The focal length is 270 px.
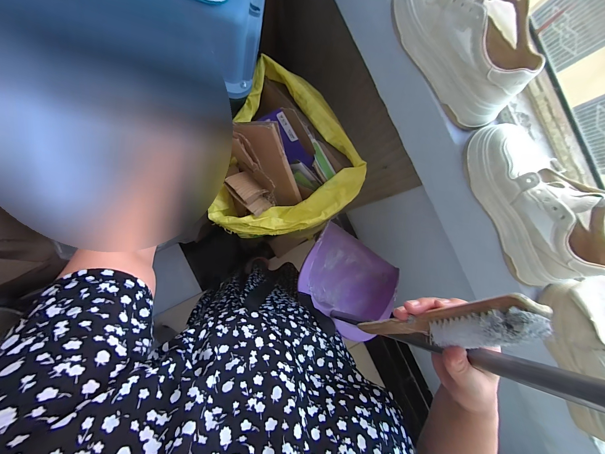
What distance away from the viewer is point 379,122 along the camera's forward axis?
0.711 meters

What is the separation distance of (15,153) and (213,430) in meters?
0.524

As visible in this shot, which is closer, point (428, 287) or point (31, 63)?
point (31, 63)

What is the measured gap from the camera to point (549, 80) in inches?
16.27

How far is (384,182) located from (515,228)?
457mm

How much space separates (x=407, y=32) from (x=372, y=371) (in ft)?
4.764

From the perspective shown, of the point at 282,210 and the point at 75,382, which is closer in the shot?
the point at 75,382

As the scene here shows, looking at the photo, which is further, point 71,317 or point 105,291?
point 105,291

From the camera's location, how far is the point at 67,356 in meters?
0.193

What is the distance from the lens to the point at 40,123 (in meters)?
0.436

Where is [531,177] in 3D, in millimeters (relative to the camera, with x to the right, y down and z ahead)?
(301, -65, 349)

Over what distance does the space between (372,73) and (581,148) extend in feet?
1.210

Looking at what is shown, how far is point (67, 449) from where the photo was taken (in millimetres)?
148

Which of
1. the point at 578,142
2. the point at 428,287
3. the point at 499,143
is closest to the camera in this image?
the point at 499,143

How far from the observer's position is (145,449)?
17.3cm

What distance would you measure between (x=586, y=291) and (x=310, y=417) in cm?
45.0

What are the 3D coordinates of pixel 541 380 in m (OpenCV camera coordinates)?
(0.170, 0.109, 0.188)

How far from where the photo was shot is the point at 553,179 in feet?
1.213

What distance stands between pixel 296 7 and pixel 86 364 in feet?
2.926

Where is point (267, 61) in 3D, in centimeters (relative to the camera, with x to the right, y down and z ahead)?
(-7.8, -36.9, 59.2)

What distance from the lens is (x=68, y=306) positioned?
0.229 meters

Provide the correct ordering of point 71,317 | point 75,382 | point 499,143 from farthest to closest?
point 499,143
point 71,317
point 75,382

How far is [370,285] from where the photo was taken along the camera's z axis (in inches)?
30.93
